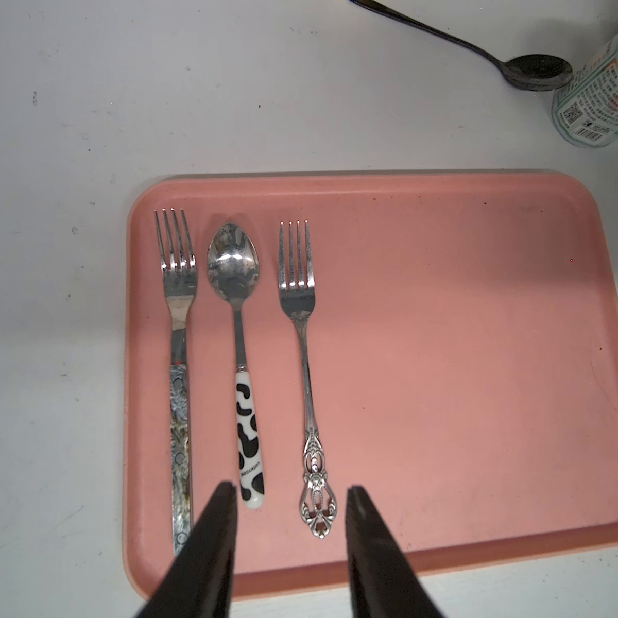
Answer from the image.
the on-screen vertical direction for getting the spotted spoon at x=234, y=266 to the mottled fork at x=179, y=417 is down
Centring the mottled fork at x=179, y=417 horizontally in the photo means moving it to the right.
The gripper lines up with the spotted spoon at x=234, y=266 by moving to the left.
